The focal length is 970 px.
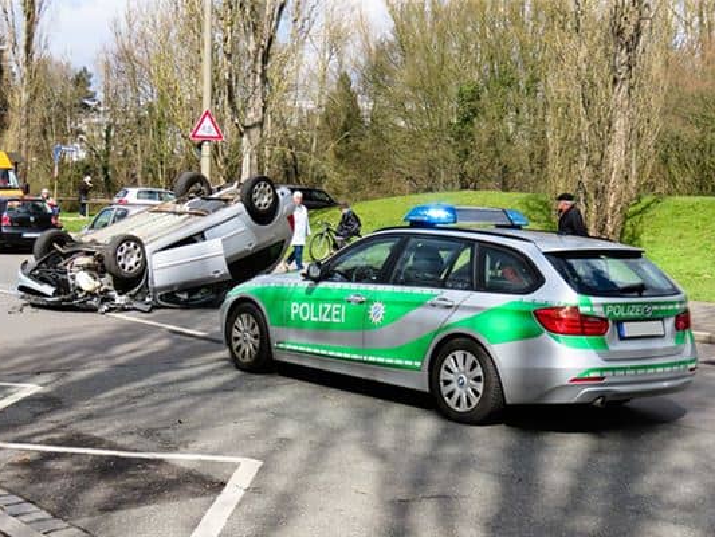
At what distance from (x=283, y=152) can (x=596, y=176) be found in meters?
21.8

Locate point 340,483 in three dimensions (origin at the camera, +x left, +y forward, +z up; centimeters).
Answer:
(10, 569, -126)

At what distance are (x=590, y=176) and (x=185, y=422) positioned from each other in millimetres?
13658

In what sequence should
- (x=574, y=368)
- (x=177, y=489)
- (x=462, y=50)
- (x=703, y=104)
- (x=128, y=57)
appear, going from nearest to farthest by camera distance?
(x=177, y=489) → (x=574, y=368) → (x=703, y=104) → (x=462, y=50) → (x=128, y=57)

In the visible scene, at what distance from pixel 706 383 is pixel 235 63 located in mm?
20786

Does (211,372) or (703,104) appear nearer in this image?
(211,372)

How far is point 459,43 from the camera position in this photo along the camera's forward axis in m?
34.7

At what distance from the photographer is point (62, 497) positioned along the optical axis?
529cm

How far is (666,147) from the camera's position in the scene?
2558 centimetres

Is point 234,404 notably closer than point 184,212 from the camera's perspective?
Yes

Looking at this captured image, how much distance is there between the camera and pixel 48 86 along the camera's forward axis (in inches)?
2058

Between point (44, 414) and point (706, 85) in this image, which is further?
point (706, 85)

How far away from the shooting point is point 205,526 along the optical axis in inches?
191

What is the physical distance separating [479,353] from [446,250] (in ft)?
3.35

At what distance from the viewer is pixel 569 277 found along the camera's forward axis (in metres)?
7.01

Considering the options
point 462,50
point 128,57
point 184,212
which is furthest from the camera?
point 128,57

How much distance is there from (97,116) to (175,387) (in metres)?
47.3

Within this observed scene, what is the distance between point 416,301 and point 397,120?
96.2ft

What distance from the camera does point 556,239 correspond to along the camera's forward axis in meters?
7.68

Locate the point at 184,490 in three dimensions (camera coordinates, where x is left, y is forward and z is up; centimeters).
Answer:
(97, 546, -125)

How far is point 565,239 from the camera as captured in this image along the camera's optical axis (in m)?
7.72

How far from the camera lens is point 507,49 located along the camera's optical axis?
3419 centimetres

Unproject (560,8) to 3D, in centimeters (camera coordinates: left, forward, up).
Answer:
(-478, 2300, 613)
